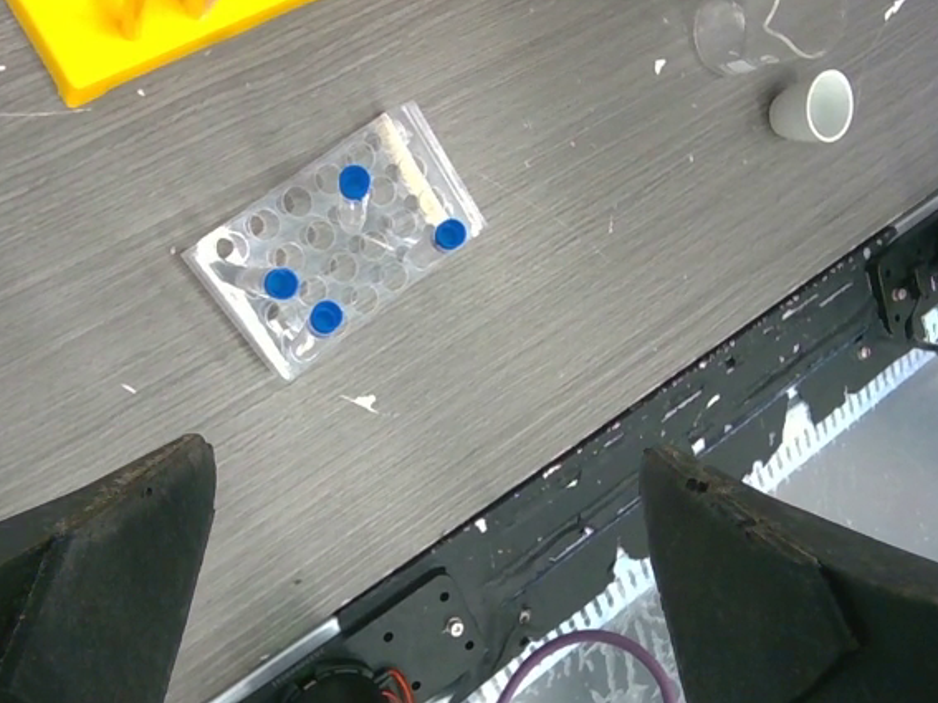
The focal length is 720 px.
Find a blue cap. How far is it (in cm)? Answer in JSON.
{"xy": [356, 181], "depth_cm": 29.4}
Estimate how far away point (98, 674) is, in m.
0.098
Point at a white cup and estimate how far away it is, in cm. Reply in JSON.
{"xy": [814, 109], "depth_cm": 46.2}
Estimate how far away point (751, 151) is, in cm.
49.1
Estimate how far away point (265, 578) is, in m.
0.386
